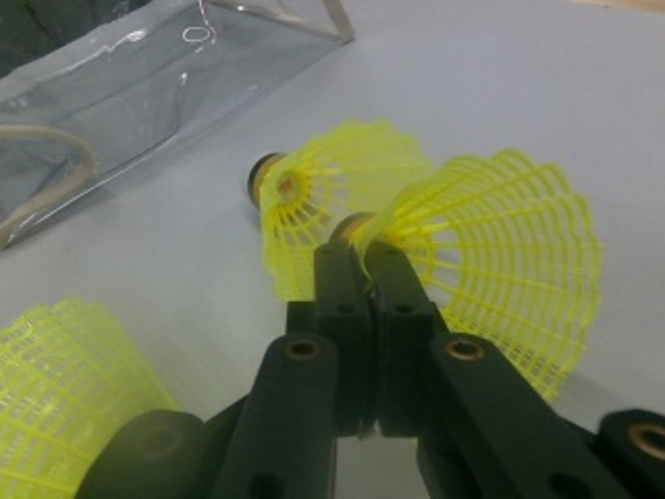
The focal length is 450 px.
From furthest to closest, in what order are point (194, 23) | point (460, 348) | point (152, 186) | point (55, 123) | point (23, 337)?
point (194, 23) → point (55, 123) → point (152, 186) → point (23, 337) → point (460, 348)

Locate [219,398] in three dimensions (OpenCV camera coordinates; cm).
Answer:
(-3.7, 4.9, 14.6)

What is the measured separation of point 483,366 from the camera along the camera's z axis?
0.066 meters

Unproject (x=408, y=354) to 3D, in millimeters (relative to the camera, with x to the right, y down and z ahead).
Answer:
(13, 17, 76)

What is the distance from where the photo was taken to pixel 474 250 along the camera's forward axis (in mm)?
126

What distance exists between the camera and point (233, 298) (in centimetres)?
17.3

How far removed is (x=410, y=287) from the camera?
84 mm

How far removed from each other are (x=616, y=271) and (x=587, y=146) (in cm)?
6.4

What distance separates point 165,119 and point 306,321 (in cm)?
23.5

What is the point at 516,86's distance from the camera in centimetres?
22.5

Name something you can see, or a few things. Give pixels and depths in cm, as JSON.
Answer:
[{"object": "shuttlecock", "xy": [499, 258], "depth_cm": 12.2}]

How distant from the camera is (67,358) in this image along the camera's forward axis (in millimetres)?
107

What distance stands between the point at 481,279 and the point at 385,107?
0.139 meters

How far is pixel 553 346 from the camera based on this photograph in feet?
0.371

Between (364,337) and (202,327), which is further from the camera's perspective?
(202,327)

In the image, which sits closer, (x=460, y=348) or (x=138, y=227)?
(x=460, y=348)

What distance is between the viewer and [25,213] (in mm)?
223

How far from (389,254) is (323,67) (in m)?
0.215
